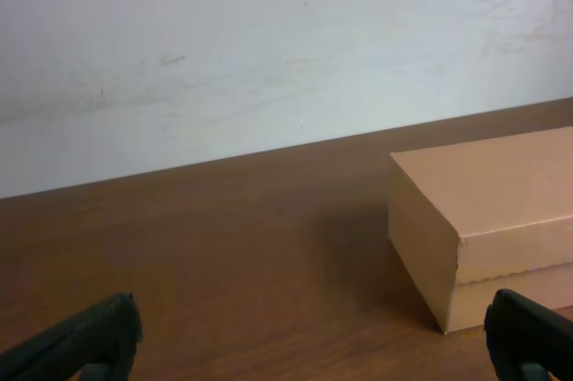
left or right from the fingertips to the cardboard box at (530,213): Right
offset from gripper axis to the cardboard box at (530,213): Right by 15 cm and down by 6 cm
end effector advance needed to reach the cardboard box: 14 cm
